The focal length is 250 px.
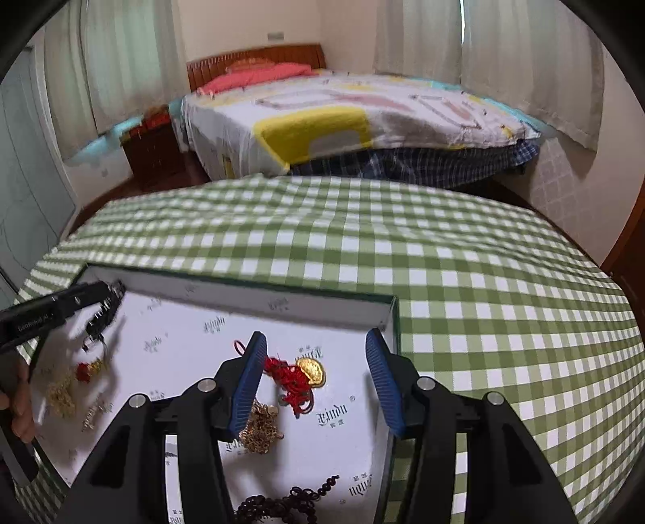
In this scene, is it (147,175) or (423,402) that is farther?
(147,175)

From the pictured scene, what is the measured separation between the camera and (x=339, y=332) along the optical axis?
167 mm

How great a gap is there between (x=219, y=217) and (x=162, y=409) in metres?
0.239

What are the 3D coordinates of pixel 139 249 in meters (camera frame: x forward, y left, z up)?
(0.255, 0.222, 0.034)

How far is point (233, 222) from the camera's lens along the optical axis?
0.247 metres

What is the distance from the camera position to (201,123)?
29.38 inches

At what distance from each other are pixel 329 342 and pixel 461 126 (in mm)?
761

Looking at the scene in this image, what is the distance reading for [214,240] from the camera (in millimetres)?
237

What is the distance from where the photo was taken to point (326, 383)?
0.145 m

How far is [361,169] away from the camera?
1.472 feet

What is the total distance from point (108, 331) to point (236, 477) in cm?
18.4

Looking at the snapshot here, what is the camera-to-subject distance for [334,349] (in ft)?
0.523

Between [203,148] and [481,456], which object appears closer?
[481,456]

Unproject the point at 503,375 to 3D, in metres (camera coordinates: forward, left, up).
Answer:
(0.131, -0.138, -0.072)

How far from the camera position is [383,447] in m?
0.100

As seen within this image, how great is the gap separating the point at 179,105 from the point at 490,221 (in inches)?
92.67

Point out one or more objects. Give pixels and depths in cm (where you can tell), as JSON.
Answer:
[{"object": "gold ingot charm", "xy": [312, 371], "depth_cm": 14.6}, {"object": "dark wooden bead bracelet", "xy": [282, 504]}, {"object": "green checked tablecloth", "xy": [484, 281], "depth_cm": 18.4}]
